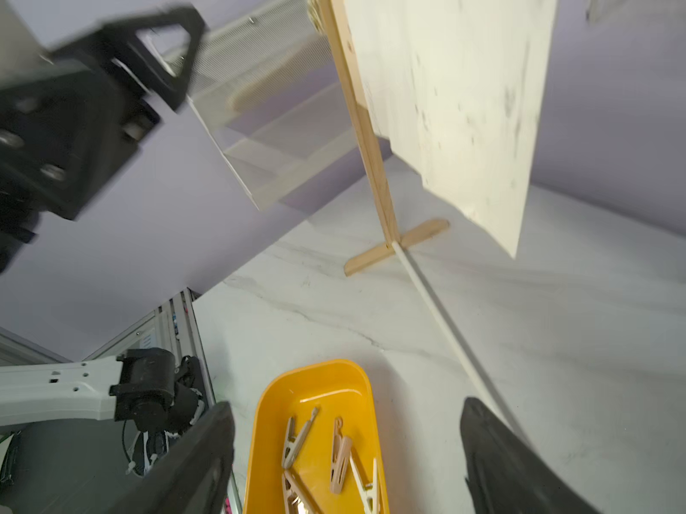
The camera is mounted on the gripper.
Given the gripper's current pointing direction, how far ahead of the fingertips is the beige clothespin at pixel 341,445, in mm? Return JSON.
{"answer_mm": 165}
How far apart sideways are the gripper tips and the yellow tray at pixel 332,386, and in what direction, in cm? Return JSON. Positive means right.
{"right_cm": -1.9}
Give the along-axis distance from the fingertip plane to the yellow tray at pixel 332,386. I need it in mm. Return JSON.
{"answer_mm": 241}
